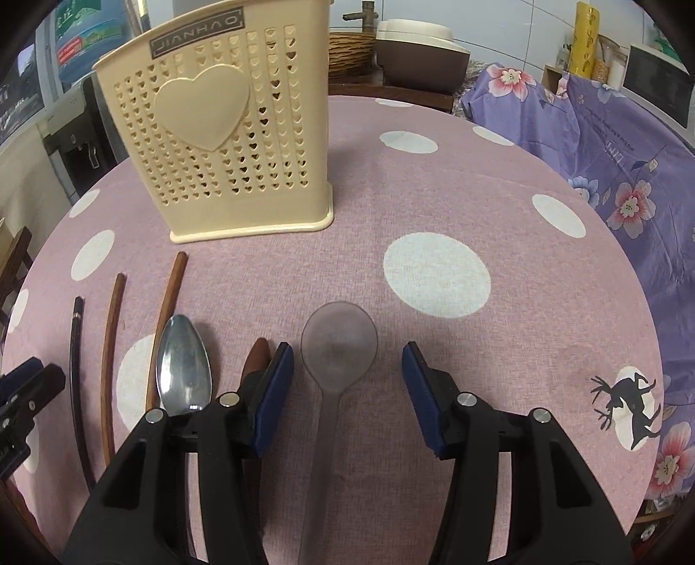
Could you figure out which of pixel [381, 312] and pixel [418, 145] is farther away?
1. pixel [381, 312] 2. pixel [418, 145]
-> 2.
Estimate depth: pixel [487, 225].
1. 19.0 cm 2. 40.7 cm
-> 1.
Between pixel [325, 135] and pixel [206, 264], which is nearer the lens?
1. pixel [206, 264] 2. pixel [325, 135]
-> 2.
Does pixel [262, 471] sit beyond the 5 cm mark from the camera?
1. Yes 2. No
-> 1.
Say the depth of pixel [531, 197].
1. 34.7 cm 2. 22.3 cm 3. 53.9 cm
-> 2.
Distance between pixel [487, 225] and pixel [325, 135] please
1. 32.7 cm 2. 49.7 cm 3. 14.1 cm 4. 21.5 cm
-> 3.
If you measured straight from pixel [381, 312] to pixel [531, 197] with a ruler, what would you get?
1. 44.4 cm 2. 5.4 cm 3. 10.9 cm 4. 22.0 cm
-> 4.
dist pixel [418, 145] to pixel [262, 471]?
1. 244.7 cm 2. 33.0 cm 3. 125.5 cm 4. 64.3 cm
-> 2.
